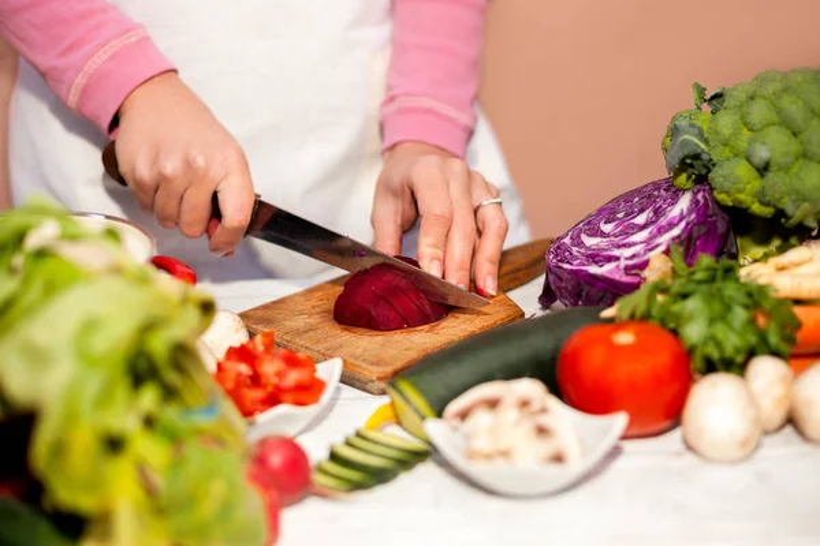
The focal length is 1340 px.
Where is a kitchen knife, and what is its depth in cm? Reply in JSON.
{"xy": [324, 245], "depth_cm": 103.7}
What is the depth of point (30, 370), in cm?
61.5
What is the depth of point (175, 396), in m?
0.66
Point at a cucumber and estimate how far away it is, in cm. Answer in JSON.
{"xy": [485, 363], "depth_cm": 84.6}
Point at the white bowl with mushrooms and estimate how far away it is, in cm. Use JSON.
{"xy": [522, 438], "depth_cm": 74.4}
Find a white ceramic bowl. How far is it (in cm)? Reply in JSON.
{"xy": [530, 475], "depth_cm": 73.2}
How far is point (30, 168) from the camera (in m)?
1.15
